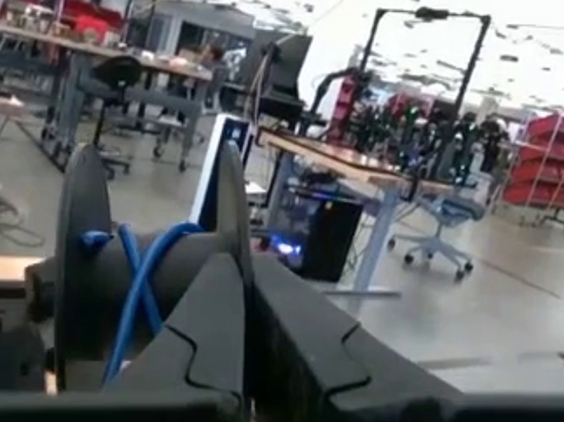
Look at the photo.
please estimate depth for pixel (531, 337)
Measured from the camera, pixel (531, 337) is 378 cm away.
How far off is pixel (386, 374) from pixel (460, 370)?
A straight line from pixel (460, 370) to pixel (386, 374) would be 316 cm long.
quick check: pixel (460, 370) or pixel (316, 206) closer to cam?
When pixel (460, 370) and pixel (316, 206) are compared by distance to the camera, the closer is pixel (460, 370).
